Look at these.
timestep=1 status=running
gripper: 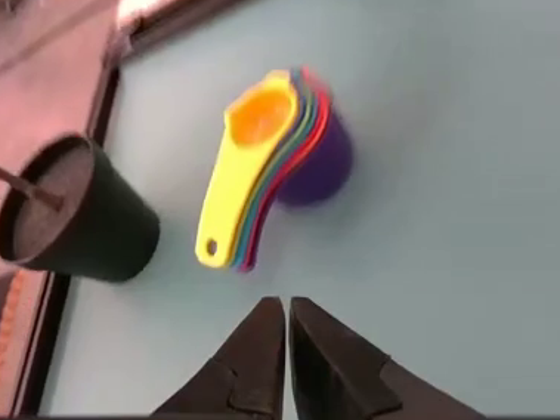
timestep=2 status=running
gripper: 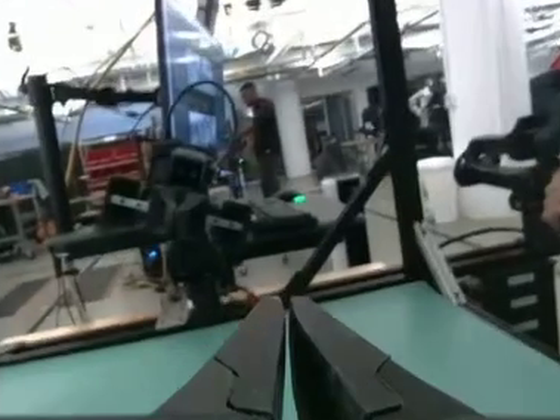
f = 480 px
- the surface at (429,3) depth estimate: 476.0cm
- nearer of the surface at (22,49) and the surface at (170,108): the surface at (170,108)
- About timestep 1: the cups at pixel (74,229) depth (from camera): 33.8cm
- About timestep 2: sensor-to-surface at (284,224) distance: 116.7cm
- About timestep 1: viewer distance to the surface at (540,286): 25.7cm
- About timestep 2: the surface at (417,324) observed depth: 66.1cm
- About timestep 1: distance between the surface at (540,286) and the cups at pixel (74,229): 29.7cm
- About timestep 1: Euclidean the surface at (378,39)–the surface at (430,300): 22.3cm
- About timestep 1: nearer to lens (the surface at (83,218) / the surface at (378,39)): the surface at (83,218)
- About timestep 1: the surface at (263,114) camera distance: 32.3cm
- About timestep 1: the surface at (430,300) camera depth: 28.0cm
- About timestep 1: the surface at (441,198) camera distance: 30.7cm
